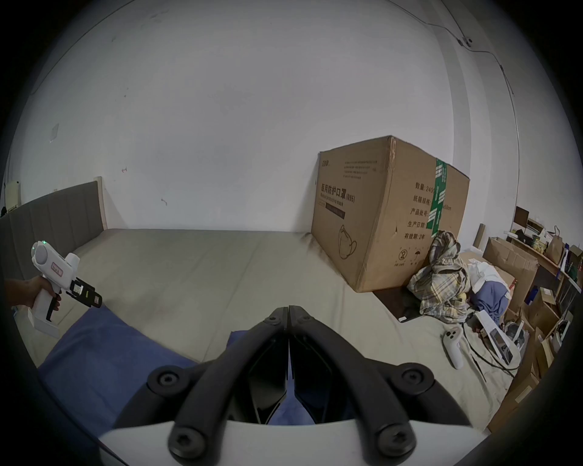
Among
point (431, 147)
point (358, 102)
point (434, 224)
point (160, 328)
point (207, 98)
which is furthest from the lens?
point (431, 147)

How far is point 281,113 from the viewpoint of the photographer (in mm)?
808

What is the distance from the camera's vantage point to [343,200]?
0.664 metres

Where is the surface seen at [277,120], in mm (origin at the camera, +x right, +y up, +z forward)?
(-76, 624, 818)

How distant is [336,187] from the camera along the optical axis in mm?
729

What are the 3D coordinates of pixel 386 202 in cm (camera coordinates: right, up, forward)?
(26.7, 8.8, 43.3)

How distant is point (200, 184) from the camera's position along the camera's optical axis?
869 mm

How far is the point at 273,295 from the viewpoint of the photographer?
486 millimetres

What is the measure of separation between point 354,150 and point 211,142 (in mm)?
735

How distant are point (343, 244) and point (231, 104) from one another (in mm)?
928

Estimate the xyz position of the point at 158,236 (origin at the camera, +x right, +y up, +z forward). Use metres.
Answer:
(-0.741, -0.018, 0.772)

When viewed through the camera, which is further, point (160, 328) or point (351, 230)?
point (351, 230)

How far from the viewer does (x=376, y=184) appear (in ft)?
1.493

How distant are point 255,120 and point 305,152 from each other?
329 millimetres

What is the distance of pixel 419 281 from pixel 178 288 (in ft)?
2.717

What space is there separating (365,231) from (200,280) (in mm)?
554

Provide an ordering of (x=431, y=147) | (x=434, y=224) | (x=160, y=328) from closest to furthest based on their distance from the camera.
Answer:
(x=160, y=328), (x=434, y=224), (x=431, y=147)

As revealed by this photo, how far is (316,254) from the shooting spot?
0.784m

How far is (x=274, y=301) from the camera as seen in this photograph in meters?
0.461

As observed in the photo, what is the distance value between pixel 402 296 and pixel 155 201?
134.6cm

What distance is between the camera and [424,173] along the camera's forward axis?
1.366 ft

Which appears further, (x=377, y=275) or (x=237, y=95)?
(x=237, y=95)

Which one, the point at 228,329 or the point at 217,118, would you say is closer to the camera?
the point at 228,329
